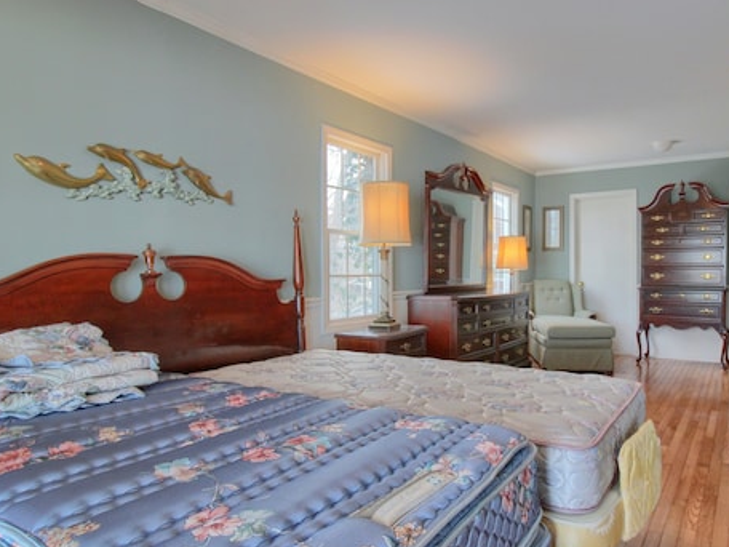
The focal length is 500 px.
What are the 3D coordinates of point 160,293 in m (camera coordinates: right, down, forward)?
(-0.94, 0.10, 2.47)

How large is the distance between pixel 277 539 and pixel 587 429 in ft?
3.38

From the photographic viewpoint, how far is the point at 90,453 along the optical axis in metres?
1.22

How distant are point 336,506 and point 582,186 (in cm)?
625

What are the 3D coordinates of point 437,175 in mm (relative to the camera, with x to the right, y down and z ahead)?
(630, -833, 4264)

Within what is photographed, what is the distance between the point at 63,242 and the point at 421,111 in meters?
2.83

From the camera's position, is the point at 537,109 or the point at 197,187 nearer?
the point at 197,187

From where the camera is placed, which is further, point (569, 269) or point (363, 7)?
point (569, 269)

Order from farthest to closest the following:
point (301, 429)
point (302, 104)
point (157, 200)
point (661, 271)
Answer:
point (661, 271), point (302, 104), point (157, 200), point (301, 429)

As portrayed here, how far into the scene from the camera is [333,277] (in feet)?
11.6

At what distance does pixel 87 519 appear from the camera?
0.90 meters

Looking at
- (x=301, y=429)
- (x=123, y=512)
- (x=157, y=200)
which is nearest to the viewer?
(x=123, y=512)

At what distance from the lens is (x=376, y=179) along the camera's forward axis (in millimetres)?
3922

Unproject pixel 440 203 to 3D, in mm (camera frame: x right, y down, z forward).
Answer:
(673, -603, 4362)

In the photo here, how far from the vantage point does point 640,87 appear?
3474mm

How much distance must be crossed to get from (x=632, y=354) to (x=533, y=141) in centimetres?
305

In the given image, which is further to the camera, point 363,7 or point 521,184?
point 521,184

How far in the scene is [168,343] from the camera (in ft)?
8.08

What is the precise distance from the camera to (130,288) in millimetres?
2402

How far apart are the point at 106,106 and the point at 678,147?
5359 mm

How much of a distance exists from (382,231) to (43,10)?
194cm

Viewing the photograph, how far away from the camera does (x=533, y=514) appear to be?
49.6 inches
